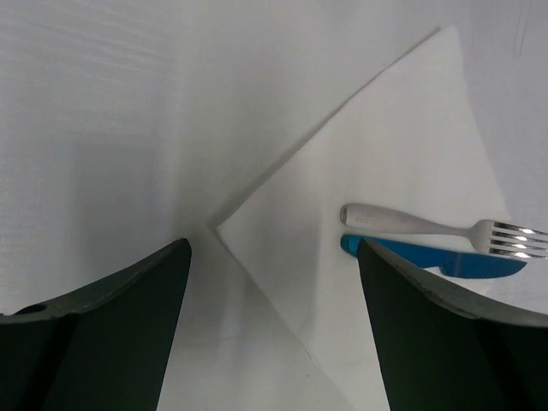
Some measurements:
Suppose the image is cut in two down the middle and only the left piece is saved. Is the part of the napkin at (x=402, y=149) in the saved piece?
no
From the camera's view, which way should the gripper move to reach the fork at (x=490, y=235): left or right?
right
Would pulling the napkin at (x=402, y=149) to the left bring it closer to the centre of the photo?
yes
